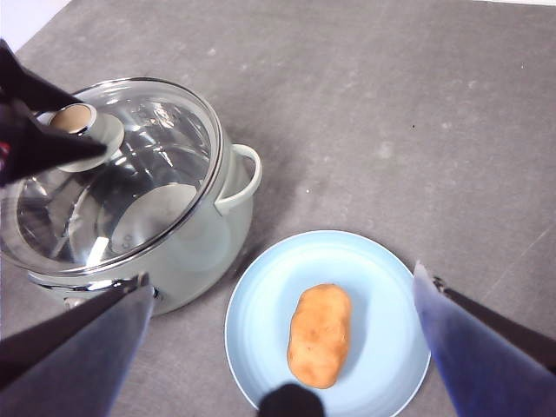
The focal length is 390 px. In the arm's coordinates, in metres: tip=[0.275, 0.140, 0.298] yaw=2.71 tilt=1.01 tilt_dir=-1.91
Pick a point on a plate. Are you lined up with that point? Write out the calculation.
Plate: pixel (261, 314)
Going straight down, the gripper lands at: (324, 416)
Gap right in the image ≈ -0.061 m
Gap up in the image ≈ 0.095 m
Image right, in the arm's axes = (cos(yaw), sin(yaw)) = (cos(2.71), sin(2.71)) = (-0.908, 0.418)
Image up, in the arm's axes = (-sin(yaw), cos(yaw)) = (-0.418, -0.908)
Move = gap right × image right + gap up × image up = -0.061 × (-0.908, 0.418) + 0.095 × (-0.418, -0.908) = (0.016, -0.112) m
New position = tip + move = (0.275, 0.140) + (0.016, -0.112) = (0.291, 0.028) m
Distance to move = √(0.016² + (-0.112)²) = 0.113 m
Lined up (within 0.02 m)? 0.113 ≥ 0.02, so no
